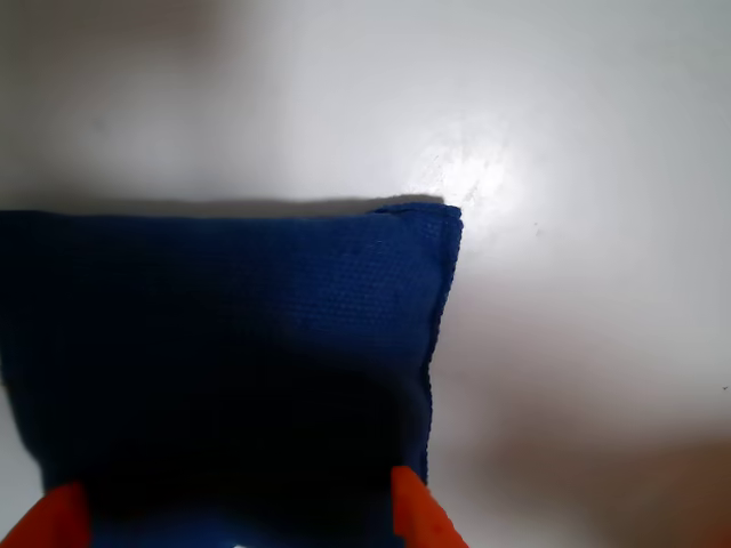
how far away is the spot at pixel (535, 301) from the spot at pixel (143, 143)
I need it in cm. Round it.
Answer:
10 cm
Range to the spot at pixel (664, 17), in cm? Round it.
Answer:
8 cm or so.
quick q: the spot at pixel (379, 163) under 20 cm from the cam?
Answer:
yep
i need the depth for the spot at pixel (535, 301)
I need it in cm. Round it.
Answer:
It's 10 cm away.
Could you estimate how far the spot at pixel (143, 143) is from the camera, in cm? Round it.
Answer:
8 cm or so.
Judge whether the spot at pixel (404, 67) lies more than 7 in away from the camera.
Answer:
nope
